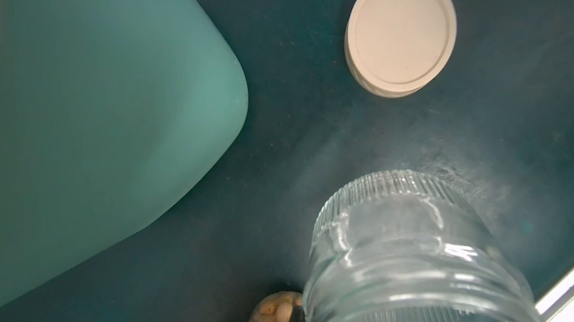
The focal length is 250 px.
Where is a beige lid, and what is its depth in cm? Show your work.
Position in the image: (401, 28)
Edges: (345, 35), (455, 35)
Apparent size = 455 - 345 = 110 px
True size ≈ 7.9 cm
Distance = focal length × true size / apparent size = 250 × 7.9 / 110 = 18.0 cm
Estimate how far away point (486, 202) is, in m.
0.211
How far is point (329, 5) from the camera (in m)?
0.195
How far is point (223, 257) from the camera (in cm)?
22.5
